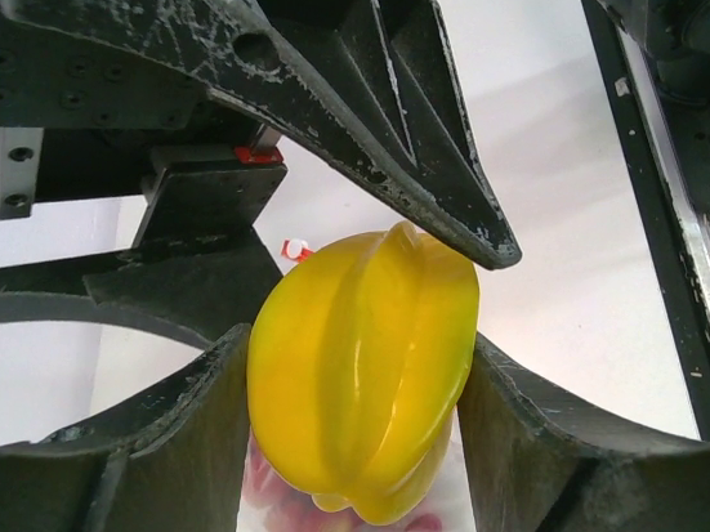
I need to know which of pixel (106, 365) and pixel (499, 367) is farther from the camera. -> pixel (106, 365)
I need to know which of pixel (375, 427) and pixel (0, 215) is farther from the camera. -> pixel (0, 215)
I need to know which of pixel (544, 332) and pixel (499, 125) is farther from the camera. -> pixel (499, 125)
